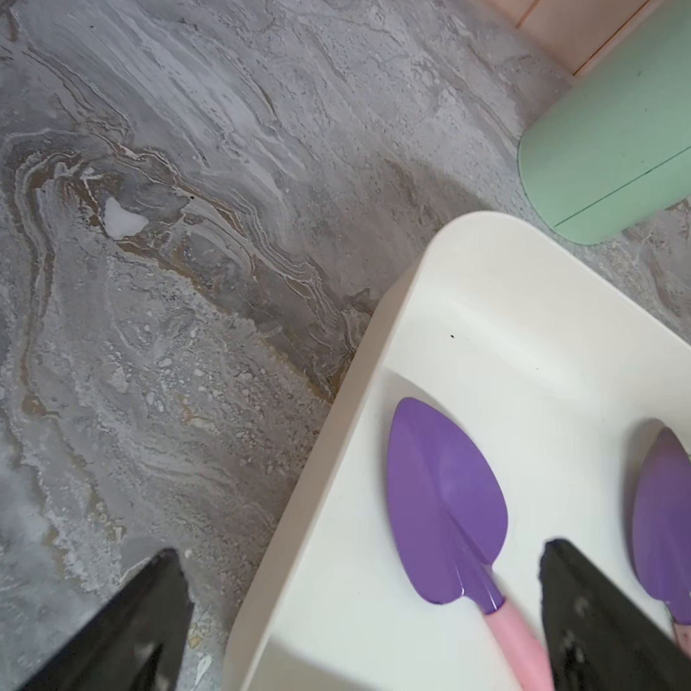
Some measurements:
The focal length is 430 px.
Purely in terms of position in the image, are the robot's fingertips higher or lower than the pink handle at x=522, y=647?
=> higher
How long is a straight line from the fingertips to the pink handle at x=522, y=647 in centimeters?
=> 18.4
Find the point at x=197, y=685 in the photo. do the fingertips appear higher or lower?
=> higher
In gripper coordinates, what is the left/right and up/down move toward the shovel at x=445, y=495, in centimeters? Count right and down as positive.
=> [4.2, 9.1]
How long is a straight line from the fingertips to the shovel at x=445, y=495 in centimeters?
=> 14.0
